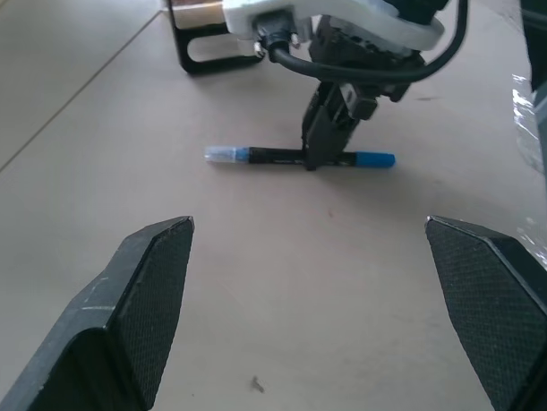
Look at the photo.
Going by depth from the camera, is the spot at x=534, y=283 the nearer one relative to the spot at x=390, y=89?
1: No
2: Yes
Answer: 2
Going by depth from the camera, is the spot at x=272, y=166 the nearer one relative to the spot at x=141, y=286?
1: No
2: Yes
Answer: 1
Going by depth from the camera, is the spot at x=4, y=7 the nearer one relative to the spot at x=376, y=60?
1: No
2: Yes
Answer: 1
